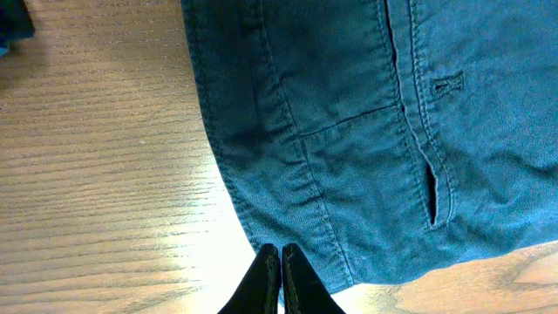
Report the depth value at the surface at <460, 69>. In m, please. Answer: About 0.141 m from the camera.
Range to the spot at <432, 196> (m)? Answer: It's about 0.150 m away.
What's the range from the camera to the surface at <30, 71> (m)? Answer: Around 0.135 m.
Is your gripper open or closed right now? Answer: My gripper looks closed, with its black tips together.
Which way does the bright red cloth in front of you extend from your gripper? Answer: The cloth isn't red but blue, and it extends up and to the right from my gripper.
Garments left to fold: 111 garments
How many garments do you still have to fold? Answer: I still have 111 garments to fold.
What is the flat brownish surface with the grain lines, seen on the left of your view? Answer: A wooden tabletop or floor
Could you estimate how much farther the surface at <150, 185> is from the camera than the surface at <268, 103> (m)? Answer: About 0.025 m further away.
